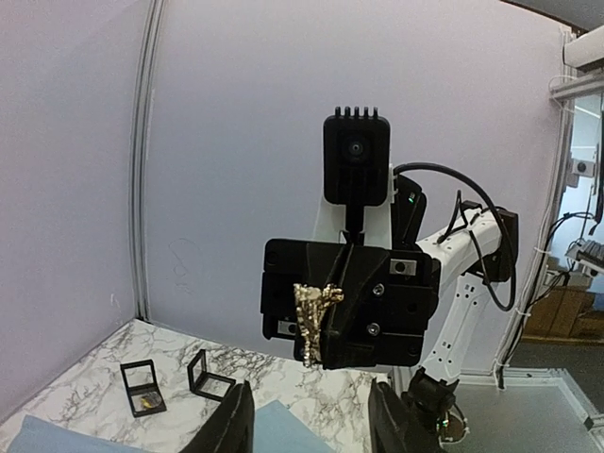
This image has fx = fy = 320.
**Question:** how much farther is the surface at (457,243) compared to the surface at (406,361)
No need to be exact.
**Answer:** ~19 centimetres

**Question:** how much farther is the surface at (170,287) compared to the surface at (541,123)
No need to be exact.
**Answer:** ~27 centimetres

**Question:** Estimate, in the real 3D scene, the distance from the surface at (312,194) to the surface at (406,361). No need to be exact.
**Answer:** ~55 centimetres

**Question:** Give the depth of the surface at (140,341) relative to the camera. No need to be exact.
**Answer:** ~71 centimetres

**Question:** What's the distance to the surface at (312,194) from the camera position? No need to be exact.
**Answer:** ~69 centimetres

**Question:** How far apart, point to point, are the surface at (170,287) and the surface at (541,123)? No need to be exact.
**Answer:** ~103 centimetres

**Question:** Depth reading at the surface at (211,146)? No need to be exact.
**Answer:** ~71 centimetres

